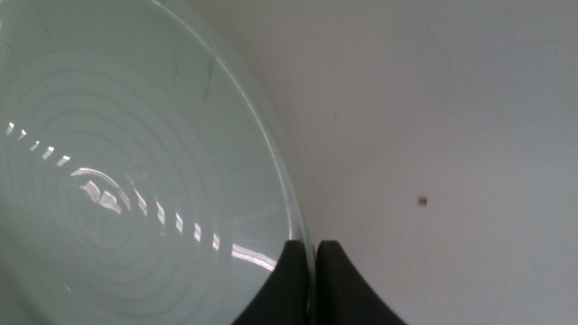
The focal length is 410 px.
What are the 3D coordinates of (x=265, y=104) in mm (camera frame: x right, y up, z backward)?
(-6, 22, -145)

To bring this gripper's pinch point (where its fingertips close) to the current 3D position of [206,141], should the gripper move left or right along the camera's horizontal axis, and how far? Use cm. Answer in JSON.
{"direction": "left", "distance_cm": 3.6}

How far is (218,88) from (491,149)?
9.2 cm

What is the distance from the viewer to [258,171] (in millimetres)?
149

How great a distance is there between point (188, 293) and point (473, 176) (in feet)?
0.382

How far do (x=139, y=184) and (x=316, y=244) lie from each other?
0.074m

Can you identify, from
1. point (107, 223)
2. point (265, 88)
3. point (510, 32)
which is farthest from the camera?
point (107, 223)

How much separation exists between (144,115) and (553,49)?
0.137 metres

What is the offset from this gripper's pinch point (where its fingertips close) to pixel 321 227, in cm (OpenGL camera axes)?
(0.7, 0.9, -2.8)

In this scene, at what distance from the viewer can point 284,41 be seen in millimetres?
136

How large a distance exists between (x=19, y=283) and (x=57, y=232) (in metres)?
0.036

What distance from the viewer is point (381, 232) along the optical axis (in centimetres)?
14.1

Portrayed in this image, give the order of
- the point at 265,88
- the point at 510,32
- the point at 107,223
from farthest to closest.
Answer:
the point at 107,223
the point at 265,88
the point at 510,32

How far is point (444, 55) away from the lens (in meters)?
0.126

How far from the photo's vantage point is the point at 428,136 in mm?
131

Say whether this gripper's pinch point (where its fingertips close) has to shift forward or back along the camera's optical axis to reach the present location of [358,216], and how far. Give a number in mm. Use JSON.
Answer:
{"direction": "forward", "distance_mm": 23}

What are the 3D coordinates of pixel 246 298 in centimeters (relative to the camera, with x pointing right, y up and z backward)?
(-1.4, -5.2, -15.9)

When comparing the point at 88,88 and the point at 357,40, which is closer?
the point at 357,40

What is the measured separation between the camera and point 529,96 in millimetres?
122

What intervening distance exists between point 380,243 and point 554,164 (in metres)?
0.058

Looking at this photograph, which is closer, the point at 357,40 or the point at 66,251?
the point at 357,40

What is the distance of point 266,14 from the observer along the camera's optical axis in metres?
0.135

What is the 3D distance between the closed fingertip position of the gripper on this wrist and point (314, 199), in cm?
3.3

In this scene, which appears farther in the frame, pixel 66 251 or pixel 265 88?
pixel 66 251

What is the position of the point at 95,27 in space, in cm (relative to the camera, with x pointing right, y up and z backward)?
(-7.0, 5.1, -15.3)

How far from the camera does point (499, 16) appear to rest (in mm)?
121

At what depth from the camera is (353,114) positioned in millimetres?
135
